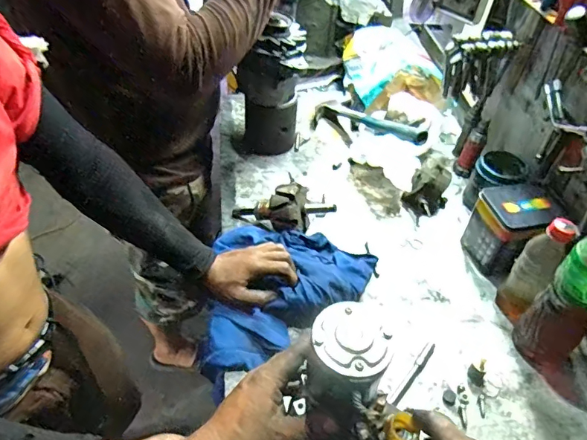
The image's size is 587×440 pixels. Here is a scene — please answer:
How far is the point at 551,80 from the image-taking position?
29.65 inches

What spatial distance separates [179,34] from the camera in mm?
649

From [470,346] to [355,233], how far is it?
0.278m

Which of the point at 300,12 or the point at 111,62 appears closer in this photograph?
the point at 111,62

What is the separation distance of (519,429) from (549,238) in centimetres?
26.5

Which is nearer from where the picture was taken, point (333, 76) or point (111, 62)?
point (111, 62)

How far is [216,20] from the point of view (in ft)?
2.185

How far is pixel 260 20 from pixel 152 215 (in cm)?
35.1

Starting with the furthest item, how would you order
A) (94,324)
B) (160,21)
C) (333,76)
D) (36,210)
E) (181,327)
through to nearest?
(36,210) > (181,327) > (333,76) > (94,324) > (160,21)

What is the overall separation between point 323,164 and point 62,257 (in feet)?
4.097

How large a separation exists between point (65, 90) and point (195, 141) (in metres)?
0.278

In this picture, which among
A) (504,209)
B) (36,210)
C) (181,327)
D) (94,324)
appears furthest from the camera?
(36,210)

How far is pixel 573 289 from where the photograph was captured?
1.935 ft

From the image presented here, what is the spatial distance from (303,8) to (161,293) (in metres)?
0.834

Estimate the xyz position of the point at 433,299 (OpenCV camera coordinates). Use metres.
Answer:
(0.235, 0.134, 0.770)

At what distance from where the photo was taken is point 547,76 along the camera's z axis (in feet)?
2.515

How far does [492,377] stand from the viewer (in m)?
0.670

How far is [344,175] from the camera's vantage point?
38.63 inches

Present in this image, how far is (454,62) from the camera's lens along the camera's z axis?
87.9 centimetres

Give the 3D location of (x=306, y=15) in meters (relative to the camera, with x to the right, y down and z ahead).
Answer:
(0.032, -0.527, 1.180)

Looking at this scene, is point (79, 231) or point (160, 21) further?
point (79, 231)

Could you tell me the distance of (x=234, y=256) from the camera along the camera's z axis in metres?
0.728

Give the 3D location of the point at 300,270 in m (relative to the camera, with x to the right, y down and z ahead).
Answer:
(0.012, 0.082, 0.731)
